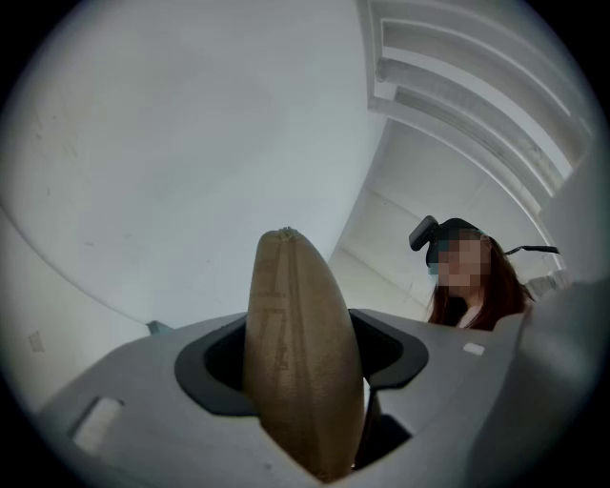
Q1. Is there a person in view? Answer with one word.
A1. Yes

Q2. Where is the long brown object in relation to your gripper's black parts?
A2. The long brown object is between the black parts of the gripper.

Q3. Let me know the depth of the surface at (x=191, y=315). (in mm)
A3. 479 mm

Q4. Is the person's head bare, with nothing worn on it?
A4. No, the person is wearing something black on their head.

